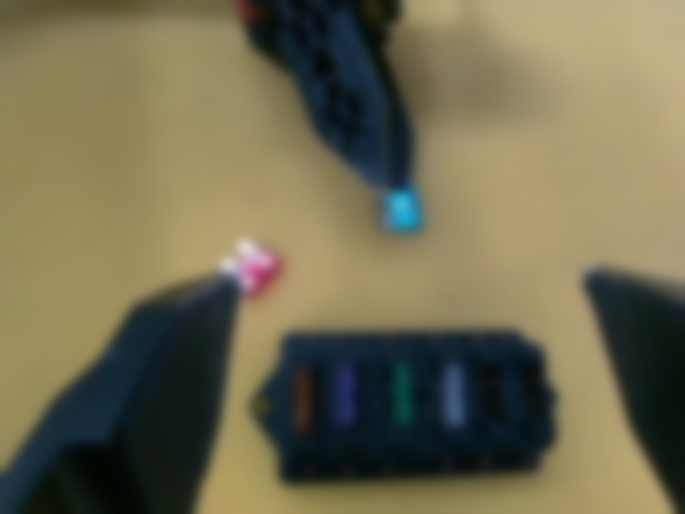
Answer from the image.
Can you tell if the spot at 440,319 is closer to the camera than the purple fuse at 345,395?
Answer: Nope.
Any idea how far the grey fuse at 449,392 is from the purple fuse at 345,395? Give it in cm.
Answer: Around 3.3 cm, point to point.
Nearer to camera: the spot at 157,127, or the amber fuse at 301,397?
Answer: Pretty sure it's the amber fuse at 301,397.
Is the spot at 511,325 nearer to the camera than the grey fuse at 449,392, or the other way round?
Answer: the grey fuse at 449,392
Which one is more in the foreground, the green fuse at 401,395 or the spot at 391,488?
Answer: The green fuse at 401,395, by the look of it.
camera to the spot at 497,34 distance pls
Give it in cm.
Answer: Its depth is about 26.5 cm.
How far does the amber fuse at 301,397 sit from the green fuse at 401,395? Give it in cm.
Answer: That's roughly 3.1 cm.
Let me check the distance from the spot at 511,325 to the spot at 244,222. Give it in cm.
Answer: Roughly 11.7 cm.
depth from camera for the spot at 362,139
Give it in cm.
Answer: I'd say 19.0 cm.
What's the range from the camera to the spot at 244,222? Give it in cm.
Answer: The spot at 244,222 sits about 21.3 cm away.
